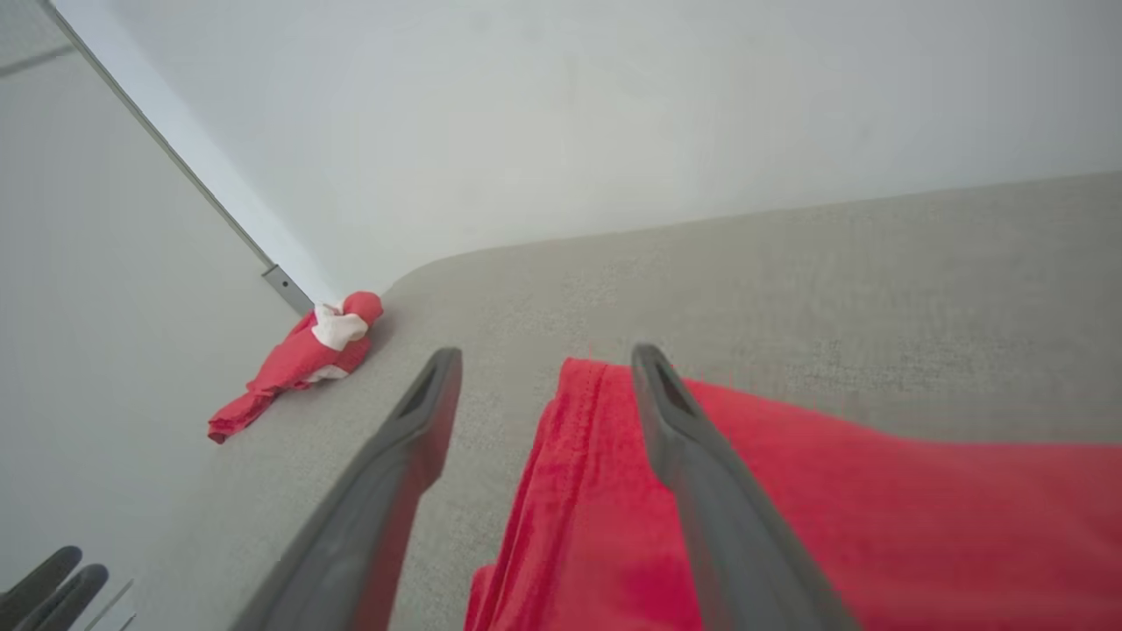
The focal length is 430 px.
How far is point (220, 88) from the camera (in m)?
0.759
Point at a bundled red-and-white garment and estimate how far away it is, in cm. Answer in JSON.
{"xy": [321, 351], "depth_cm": 38.0}
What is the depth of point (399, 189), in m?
0.724
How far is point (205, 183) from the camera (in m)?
0.865
